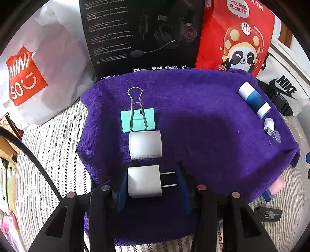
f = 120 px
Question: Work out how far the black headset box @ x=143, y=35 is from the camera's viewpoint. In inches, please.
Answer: 5.7 in

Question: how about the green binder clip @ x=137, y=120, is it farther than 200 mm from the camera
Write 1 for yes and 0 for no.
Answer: 0

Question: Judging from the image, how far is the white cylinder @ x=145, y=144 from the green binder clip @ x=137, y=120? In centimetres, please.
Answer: 4.3 cm

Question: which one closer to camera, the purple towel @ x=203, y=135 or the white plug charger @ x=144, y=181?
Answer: the white plug charger

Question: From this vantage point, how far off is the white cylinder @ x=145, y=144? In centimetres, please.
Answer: 11.1 cm

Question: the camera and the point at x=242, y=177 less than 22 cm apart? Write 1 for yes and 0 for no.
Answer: 1

